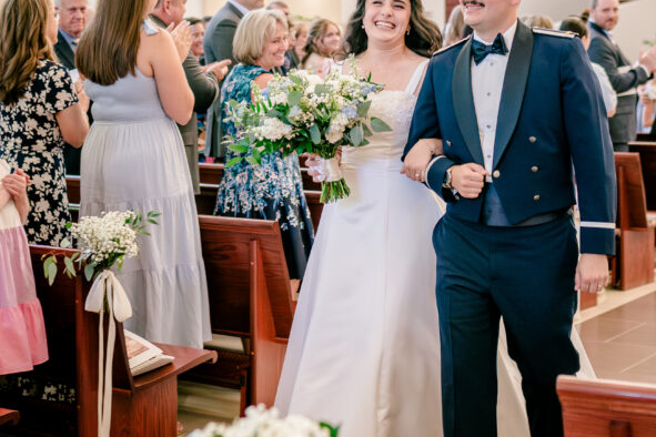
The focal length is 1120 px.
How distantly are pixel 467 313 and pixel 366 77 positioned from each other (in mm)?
928

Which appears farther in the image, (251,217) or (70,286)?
(251,217)

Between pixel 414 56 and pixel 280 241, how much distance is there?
993mm

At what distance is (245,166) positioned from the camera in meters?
5.13

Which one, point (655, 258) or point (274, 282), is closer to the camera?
point (274, 282)

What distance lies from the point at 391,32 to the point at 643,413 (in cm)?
207

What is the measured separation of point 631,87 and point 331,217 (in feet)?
15.5

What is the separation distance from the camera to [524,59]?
334cm

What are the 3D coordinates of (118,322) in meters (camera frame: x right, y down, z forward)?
(-0.73, 0.36, 3.92)

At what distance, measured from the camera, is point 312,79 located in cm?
367

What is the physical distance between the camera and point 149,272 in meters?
4.59

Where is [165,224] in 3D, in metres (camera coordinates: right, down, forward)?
(-0.66, 0.02, 4.61)

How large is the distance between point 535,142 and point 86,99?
2.70 metres

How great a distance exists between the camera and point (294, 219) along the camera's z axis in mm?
5132

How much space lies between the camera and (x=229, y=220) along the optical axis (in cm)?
469

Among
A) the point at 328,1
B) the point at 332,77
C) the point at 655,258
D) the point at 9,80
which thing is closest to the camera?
the point at 332,77

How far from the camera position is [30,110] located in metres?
4.49

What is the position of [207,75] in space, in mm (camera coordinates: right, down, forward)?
(-570, -673, 5287)

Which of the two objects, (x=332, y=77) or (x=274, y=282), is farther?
(x=274, y=282)

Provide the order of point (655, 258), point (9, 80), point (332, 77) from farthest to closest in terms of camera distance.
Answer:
point (655, 258)
point (9, 80)
point (332, 77)

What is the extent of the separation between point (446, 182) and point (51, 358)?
5.54 feet

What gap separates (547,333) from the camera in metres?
3.35

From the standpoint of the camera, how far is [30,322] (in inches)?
154
